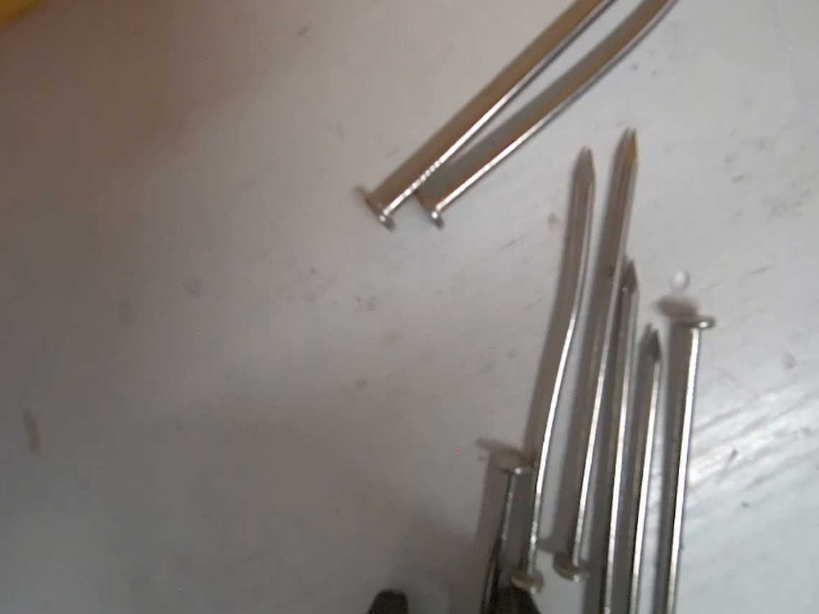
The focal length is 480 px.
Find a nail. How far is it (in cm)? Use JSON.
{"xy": [591, 397], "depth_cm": 8.5}
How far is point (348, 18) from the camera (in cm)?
7.6
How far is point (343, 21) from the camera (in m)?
0.076
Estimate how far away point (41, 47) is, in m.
0.078
